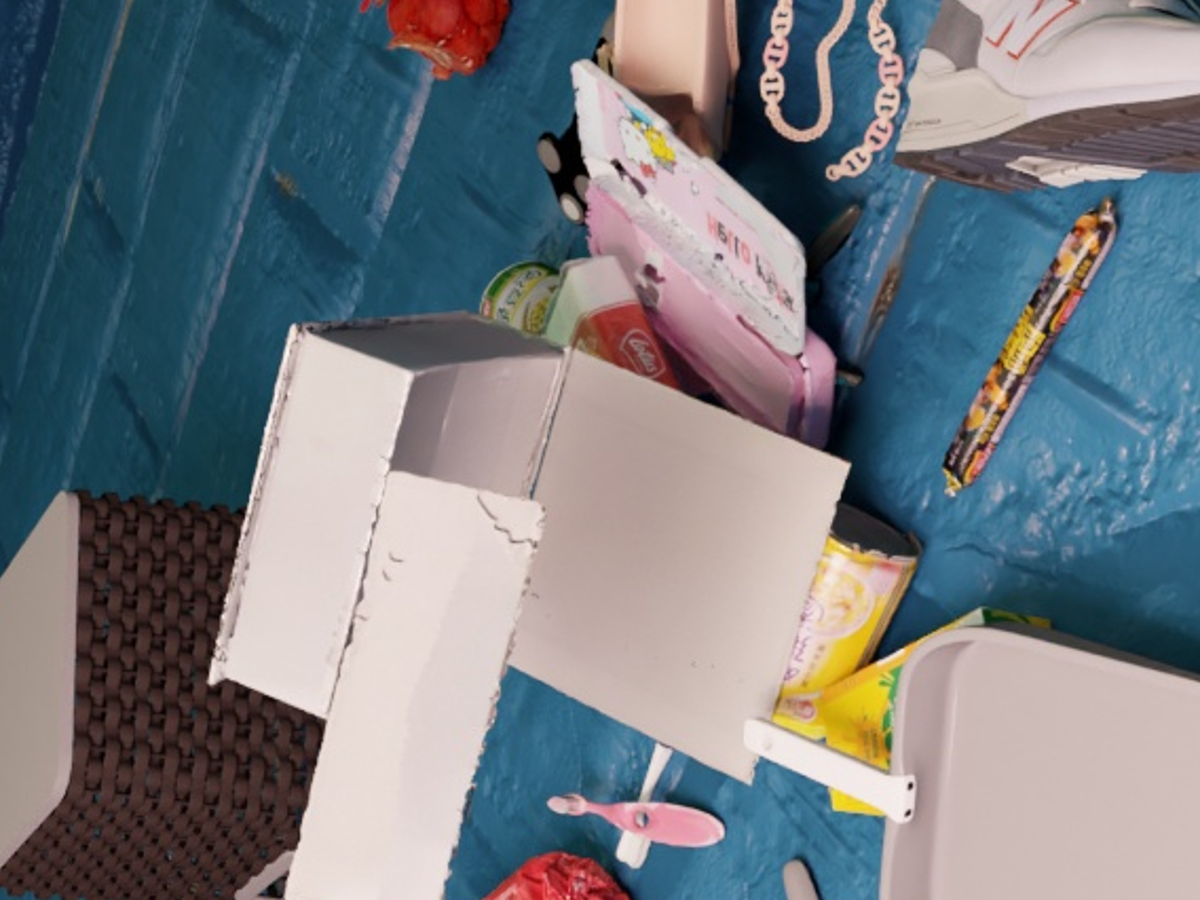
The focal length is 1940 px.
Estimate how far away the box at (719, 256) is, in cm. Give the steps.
Edges: (573, 64), (821, 448)
True span across the line of sight ≈ 23.5 cm
Span in the image = √((821 − 573)² + (448 − 64)²) = 457 px
Depth = focal length × true span / span in the image = 1940 × 23.5 / 457 = 99.8 cm
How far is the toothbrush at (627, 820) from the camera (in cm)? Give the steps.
Edges: (548, 805), (725, 832)
True span across the line of sight ≈ 9.9 cm
Span in the image = √((725 − 548)² + (832 − 805)²) = 179 px
Depth = focal length × true span / span in the image = 1940 × 9.9 / 179 = 107.3 cm
